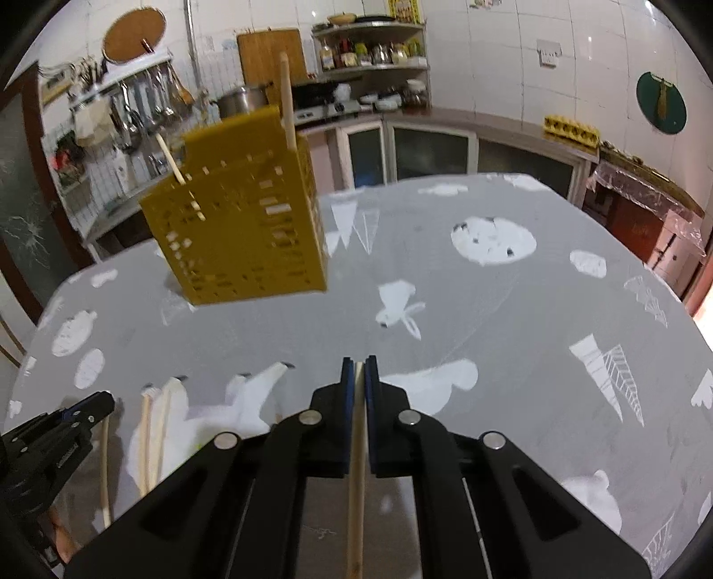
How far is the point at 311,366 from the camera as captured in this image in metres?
0.194

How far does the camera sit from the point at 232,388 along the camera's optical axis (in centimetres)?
18.3

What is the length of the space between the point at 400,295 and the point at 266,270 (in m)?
0.121

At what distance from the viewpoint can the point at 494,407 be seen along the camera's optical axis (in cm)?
15.3

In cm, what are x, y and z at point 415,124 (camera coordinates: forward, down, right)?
(117.0, -84.5, 28.9)

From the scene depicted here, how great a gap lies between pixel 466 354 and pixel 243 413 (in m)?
0.165

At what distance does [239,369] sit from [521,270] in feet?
0.909

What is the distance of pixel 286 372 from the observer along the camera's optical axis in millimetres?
191

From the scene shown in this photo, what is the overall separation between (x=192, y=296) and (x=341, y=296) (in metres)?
0.158

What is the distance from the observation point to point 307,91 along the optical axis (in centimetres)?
112.2

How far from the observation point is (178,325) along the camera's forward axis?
0.780 ft

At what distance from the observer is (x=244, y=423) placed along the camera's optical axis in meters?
0.161

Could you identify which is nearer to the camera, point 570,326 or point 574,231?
point 570,326

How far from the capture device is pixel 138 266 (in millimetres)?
335

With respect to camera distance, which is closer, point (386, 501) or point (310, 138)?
point (386, 501)

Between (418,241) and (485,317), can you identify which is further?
(418,241)

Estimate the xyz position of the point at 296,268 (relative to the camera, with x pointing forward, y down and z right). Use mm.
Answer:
(238, -22, -54)

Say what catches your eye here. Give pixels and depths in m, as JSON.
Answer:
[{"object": "yellow slotted utensil holder", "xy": [240, 222], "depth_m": 0.204}]
